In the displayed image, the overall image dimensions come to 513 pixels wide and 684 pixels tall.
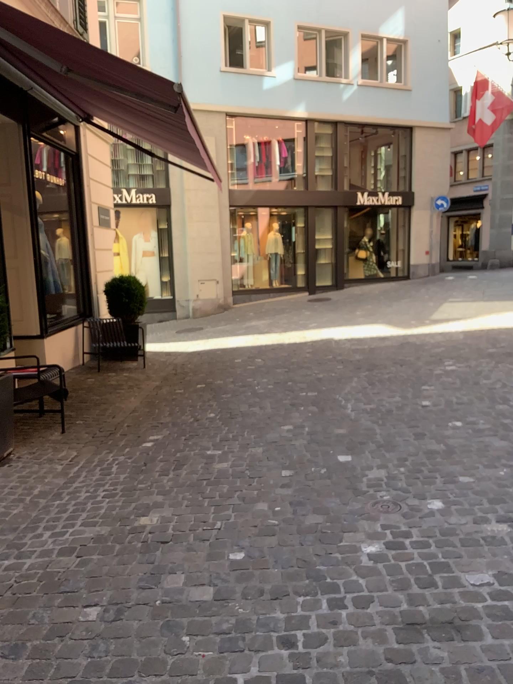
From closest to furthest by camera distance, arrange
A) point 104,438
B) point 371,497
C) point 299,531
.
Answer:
point 299,531 → point 371,497 → point 104,438

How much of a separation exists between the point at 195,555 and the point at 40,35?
11.4ft

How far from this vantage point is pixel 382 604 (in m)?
2.15

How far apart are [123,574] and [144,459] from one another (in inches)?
61.9

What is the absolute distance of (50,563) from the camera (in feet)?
8.74

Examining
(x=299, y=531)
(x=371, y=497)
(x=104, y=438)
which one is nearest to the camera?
(x=299, y=531)

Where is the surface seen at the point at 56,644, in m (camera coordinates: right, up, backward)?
(-0.73, -1.10, -2.07)

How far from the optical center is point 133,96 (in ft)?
14.3

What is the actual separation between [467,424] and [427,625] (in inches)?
93.2

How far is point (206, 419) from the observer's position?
494 cm

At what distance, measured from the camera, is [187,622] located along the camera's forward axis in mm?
2123

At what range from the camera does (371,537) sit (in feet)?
8.67

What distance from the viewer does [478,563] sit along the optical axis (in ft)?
7.73

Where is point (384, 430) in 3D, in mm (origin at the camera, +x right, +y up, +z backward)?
(937, -664, -4207)

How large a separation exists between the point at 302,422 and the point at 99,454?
1.59 meters

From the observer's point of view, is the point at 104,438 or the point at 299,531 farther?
the point at 104,438

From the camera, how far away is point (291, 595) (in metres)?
2.25

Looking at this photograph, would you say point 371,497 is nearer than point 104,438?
Yes

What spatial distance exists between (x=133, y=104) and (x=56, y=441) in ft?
9.02

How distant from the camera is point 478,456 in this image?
354cm

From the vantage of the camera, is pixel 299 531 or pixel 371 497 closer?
pixel 299 531

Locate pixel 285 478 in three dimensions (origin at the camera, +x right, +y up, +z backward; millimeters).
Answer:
(171, -837, -3457)

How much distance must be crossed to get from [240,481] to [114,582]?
117 cm
